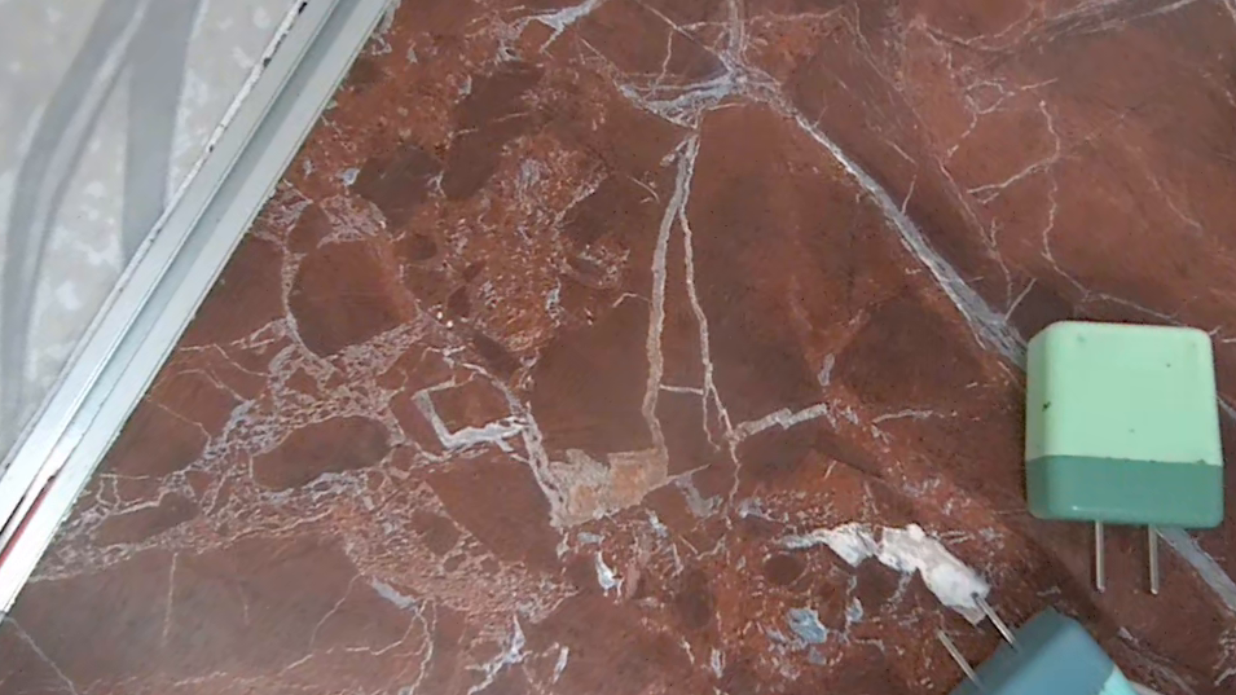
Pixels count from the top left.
### Please work out how wide the sage green plug @ (1125, 439) is. A rough figure will do.
0.04 m

